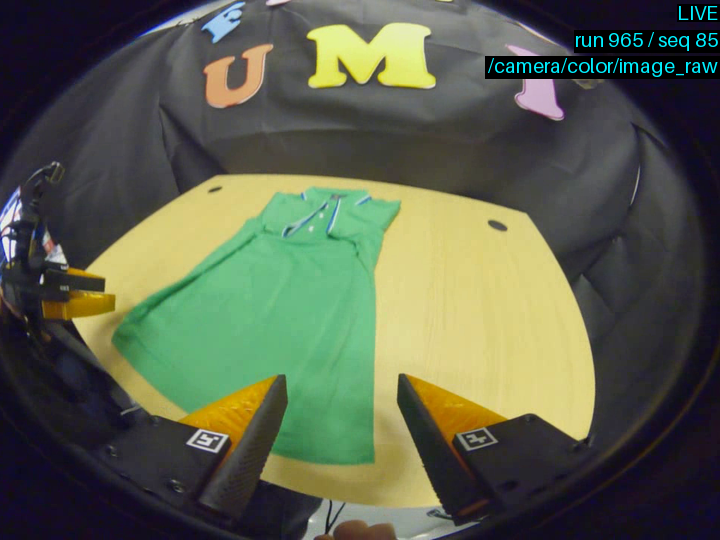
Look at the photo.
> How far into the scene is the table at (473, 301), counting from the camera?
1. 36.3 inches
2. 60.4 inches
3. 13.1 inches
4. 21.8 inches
3
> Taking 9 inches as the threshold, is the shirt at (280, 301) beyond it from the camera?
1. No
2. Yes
2
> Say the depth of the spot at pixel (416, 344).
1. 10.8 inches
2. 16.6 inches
1
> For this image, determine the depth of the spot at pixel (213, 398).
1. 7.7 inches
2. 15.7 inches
1
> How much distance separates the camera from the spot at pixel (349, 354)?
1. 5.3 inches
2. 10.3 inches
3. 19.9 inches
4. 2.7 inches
2
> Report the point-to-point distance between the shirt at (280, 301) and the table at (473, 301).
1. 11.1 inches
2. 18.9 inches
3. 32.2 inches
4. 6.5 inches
1
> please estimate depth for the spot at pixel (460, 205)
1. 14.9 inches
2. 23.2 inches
2
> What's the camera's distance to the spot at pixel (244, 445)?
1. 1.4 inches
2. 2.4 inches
2
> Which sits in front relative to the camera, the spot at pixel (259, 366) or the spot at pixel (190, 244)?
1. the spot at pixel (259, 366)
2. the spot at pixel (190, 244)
1
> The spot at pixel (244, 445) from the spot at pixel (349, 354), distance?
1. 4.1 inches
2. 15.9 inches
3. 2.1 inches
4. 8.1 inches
4
